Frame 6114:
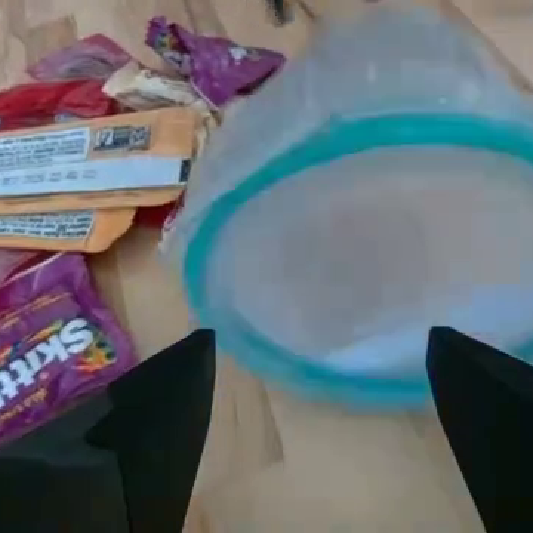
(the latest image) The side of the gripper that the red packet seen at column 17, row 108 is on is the left.
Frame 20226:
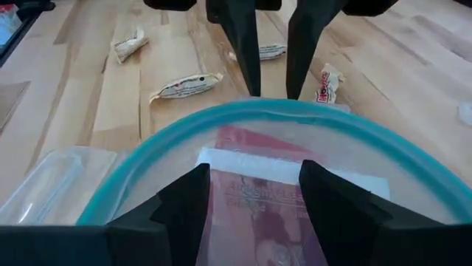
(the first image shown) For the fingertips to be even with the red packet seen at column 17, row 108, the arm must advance 0.17 metres.
